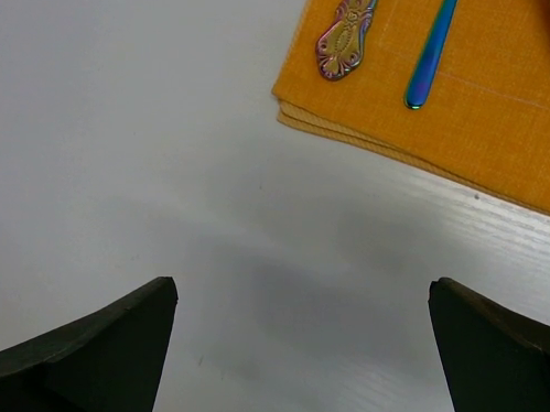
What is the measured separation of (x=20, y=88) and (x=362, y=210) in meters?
0.244

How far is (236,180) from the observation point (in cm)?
25.7

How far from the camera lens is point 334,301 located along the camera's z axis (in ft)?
0.777

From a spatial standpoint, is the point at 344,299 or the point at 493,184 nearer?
the point at 493,184

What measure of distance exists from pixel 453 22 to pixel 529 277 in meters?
0.135

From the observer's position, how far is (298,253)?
0.244 metres

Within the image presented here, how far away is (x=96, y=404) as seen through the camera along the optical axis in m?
0.095

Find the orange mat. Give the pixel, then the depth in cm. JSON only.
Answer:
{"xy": [499, 131], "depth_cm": 20.7}

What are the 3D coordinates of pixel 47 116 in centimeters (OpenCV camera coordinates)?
(-14.9, -5.9, 30.0)

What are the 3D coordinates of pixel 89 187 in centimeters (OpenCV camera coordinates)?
(-11.8, -1.1, 28.9)

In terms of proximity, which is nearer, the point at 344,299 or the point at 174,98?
the point at 344,299

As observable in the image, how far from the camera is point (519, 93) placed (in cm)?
20.5

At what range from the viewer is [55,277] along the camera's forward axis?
0.296 metres

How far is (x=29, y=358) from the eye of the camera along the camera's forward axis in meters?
0.083

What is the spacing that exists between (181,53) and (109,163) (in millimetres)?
82

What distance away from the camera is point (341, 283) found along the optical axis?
236mm

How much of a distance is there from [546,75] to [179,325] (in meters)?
0.242

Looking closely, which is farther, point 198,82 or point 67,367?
point 198,82
